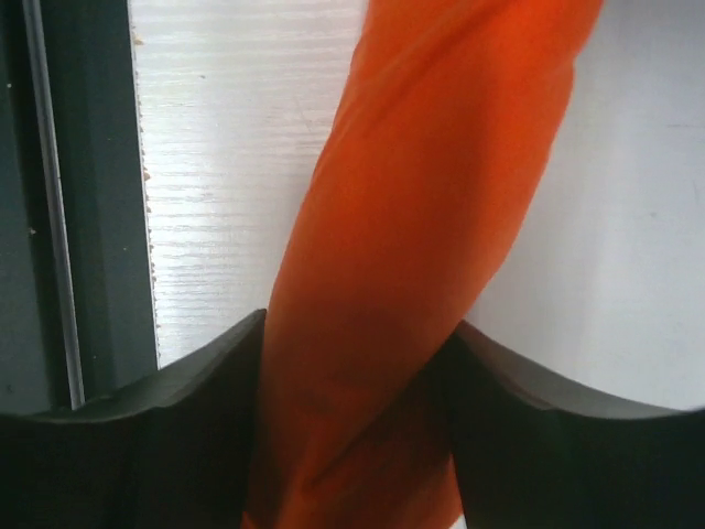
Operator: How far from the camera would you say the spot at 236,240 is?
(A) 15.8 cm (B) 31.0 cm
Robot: (A)
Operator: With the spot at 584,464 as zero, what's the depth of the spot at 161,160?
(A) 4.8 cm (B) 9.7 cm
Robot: (B)
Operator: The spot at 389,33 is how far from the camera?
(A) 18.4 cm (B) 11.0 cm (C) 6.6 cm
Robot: (B)
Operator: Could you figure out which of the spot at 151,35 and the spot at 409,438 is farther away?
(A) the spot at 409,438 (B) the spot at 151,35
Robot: (B)
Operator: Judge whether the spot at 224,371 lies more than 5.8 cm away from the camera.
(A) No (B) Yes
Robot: (B)
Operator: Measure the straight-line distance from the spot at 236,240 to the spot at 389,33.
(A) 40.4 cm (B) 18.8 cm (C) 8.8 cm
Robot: (C)
